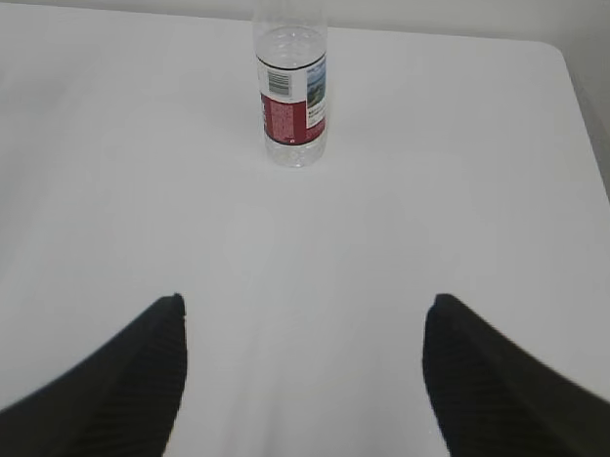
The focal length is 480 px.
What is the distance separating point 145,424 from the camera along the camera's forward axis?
9.4 cm

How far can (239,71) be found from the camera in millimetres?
554

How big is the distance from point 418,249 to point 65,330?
0.931 ft

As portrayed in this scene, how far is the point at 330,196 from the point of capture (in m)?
0.44

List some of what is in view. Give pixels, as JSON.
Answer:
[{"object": "Nongfu Spring water bottle", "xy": [292, 107]}]

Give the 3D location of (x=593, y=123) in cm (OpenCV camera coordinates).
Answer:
(42.4, -15.5, 70.5)

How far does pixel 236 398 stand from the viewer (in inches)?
13.20

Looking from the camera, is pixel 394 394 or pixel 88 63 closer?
pixel 394 394

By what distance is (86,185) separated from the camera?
451 millimetres

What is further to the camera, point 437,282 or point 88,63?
point 88,63

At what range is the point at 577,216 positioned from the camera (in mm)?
424

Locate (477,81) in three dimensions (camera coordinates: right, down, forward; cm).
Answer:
(19.5, -16.7, 54.0)

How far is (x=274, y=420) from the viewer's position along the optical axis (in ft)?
1.07

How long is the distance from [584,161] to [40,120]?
21.65 inches

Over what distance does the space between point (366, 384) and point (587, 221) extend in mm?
247

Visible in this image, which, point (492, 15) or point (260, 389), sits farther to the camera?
point (492, 15)

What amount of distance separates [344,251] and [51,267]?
0.793 ft

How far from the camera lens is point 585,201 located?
0.43 meters
